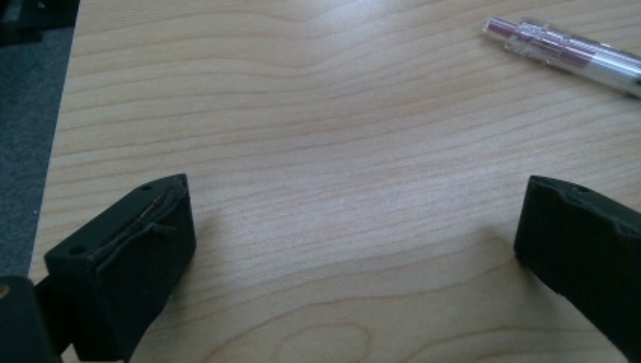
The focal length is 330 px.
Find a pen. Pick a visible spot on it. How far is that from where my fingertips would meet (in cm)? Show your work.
Where the fingertips would meet: at (349, 187), depth: about 11.2 cm
Pen: at (567, 52), depth: about 11.6 cm
Ahead = object depth - fingertip depth = 11.6 - 11.2 = 0.4 cm
Right of the fingertips: about 7.8 cm
Down from the fingertips: about -4.8 cm
Total distance = sqrt(ahead^2 + right^2 + down^2) = sqrt(0.4^2 + 7.8^2 + (-4.8)^2) = 9.2 cm
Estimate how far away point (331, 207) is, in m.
0.102
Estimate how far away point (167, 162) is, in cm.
10.8
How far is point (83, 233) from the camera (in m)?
0.059
